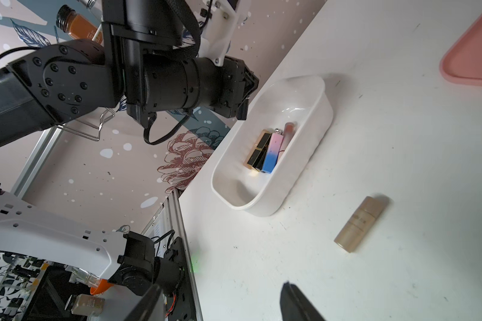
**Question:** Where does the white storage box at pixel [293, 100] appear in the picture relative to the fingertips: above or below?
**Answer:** Above.

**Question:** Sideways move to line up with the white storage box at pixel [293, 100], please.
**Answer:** Right 14.3 centimetres.

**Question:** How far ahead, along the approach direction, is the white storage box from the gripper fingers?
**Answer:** 37.3 centimetres.

